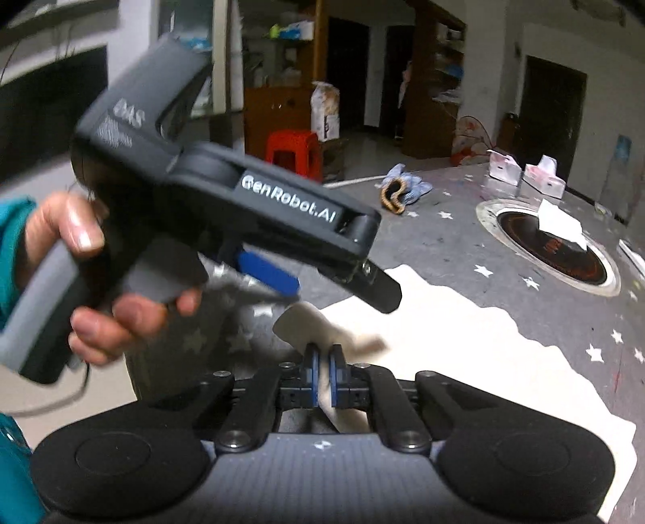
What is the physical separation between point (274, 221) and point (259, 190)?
13 millimetres

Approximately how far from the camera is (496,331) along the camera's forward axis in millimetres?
212

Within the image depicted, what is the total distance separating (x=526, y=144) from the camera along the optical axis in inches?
137.60

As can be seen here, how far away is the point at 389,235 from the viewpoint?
1.204ft

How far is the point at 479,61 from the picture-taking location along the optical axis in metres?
2.862

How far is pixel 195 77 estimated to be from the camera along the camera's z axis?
106 mm

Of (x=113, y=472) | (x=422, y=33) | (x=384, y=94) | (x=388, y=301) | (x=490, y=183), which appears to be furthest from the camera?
(x=384, y=94)

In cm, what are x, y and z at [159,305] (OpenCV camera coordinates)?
(-7.8, 1.3, 12.9)

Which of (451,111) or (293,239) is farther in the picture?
(451,111)

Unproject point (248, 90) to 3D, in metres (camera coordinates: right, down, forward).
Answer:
(-0.512, -1.305, 1.731)

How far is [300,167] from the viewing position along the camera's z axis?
1.900 meters

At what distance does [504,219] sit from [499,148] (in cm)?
384.8

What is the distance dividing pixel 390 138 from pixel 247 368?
4700 mm

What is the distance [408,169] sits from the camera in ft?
9.919

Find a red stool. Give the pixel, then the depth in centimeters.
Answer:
[294,149], 185.4 centimeters

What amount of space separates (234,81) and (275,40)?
25.09 inches

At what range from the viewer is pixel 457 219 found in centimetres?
42.5

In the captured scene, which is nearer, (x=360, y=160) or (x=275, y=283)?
(x=275, y=283)
